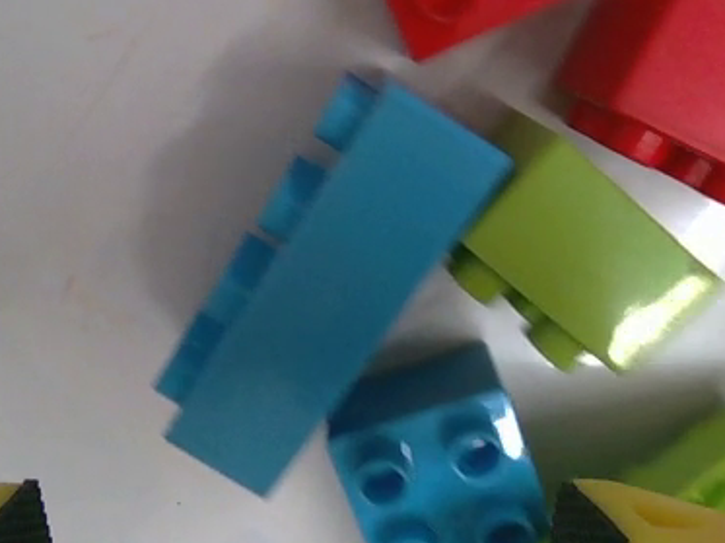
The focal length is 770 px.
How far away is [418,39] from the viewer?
0.361 feet

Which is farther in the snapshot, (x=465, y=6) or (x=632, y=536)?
(x=465, y=6)

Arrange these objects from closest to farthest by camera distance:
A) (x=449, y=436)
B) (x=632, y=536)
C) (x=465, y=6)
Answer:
(x=632, y=536) < (x=465, y=6) < (x=449, y=436)

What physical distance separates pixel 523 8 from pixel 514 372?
0.068 meters

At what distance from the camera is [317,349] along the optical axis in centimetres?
11.2

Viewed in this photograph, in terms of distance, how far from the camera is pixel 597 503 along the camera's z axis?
0.281 feet

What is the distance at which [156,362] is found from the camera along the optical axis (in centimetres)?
14.6

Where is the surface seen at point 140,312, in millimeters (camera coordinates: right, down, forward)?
(-42, 8, 142)

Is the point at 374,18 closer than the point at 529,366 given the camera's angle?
Yes

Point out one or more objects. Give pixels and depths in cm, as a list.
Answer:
- flat light blue brick (438, 520): 13.5 cm

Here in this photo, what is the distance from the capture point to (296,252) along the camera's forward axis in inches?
4.22

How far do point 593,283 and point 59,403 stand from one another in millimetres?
103

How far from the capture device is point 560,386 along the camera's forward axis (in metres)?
0.148

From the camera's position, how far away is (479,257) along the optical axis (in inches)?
4.24

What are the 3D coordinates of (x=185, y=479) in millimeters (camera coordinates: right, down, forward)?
(-36, 42, 154)

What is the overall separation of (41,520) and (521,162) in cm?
7.8

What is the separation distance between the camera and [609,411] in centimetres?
15.0
